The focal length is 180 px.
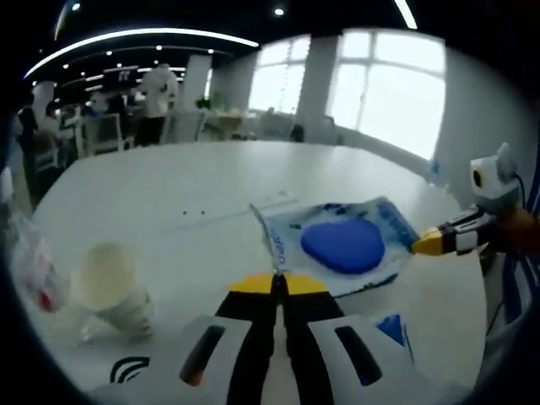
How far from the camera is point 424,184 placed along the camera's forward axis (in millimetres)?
1012

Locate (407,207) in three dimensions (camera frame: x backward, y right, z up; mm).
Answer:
(-512, 464, -33)

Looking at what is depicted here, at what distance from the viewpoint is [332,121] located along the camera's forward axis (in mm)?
1527

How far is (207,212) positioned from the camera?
1.007 feet

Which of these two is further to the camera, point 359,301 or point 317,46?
point 317,46

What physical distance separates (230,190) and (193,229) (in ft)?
0.513

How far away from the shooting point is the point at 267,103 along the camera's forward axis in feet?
11.522

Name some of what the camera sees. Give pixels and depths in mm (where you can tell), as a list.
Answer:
- counter (170,195): 328 mm
- clear bag (390,221)

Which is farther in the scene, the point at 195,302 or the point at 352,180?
the point at 352,180

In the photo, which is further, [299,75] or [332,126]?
[299,75]

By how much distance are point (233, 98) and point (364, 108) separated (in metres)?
3.837

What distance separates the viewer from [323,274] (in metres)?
0.140

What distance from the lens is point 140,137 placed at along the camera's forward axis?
5.436 feet

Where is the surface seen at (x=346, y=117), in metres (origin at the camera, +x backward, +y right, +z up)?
(-2.296, 1.013, 1.173)

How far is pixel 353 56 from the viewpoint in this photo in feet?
6.158

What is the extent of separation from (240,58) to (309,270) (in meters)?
5.656

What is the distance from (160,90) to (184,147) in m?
1.729

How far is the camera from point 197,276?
185 millimetres
